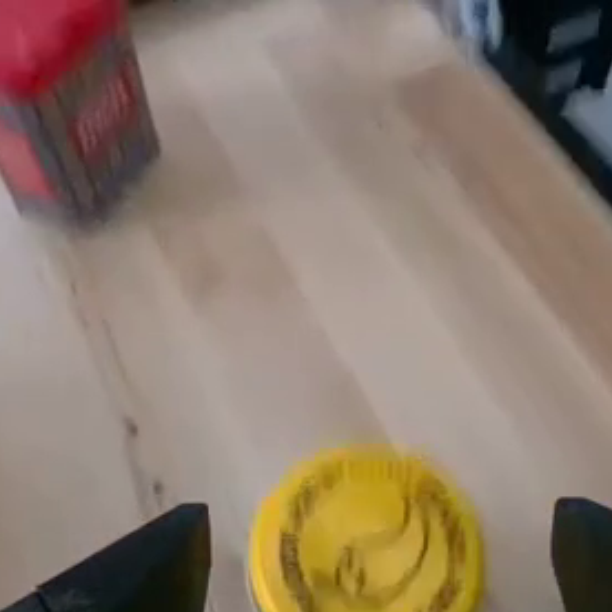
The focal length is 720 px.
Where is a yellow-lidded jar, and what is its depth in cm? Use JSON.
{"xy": [366, 557], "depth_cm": 15.4}
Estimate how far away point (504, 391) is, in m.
0.281
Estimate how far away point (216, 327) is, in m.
0.295
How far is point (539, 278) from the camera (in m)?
0.304
